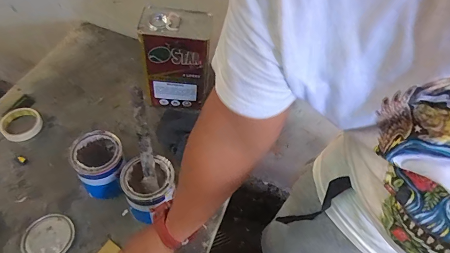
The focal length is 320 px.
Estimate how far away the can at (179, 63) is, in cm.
84.7
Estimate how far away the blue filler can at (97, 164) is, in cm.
72.0
